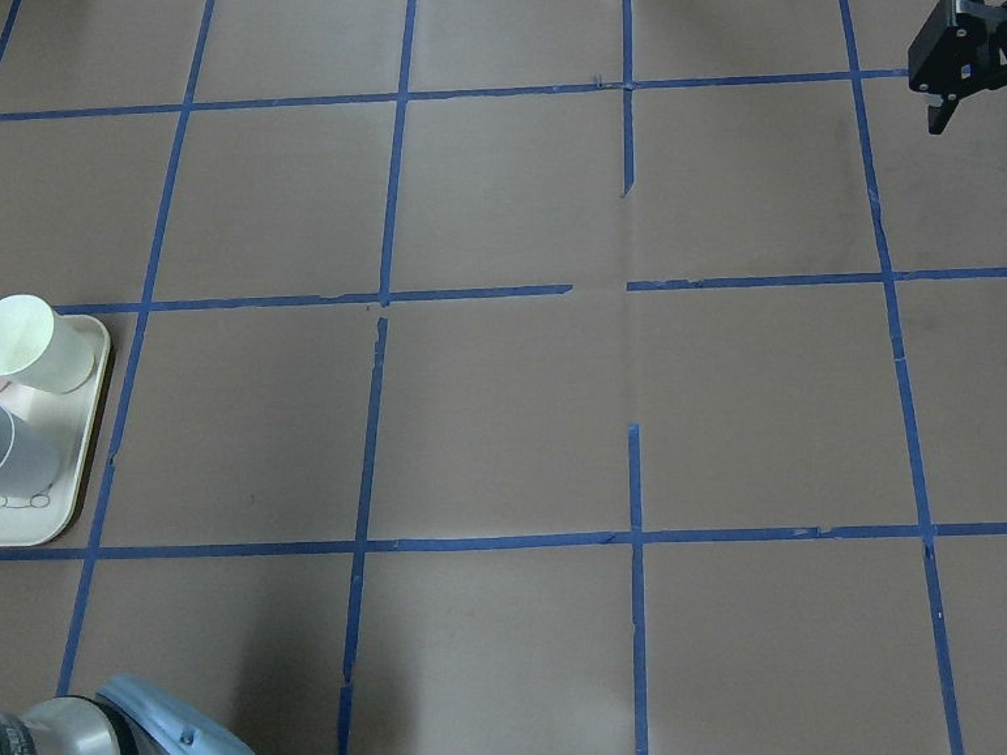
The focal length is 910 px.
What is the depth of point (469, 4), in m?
1.040
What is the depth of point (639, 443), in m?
0.819
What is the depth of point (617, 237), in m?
0.907
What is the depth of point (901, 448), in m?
0.804
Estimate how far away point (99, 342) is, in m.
0.882
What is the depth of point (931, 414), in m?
0.816
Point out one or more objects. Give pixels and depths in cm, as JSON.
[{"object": "pale green plastic cup", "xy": [21, 337], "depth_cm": 85.0}]
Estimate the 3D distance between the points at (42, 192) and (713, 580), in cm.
80.1
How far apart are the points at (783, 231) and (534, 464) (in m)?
0.330
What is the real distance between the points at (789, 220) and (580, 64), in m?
0.290
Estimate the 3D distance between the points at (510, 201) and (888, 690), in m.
0.563
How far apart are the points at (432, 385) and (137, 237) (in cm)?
36.4
